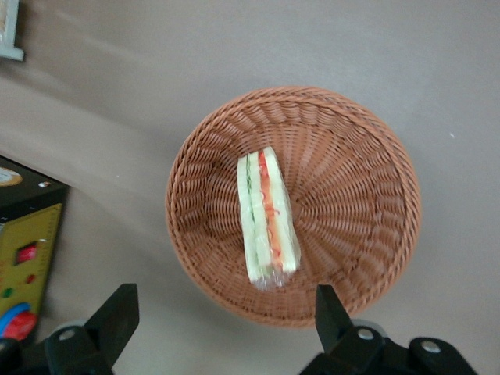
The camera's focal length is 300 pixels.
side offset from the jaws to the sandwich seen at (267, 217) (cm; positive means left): -2.9
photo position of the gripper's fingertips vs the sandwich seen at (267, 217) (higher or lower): lower
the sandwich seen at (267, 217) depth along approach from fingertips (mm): 149
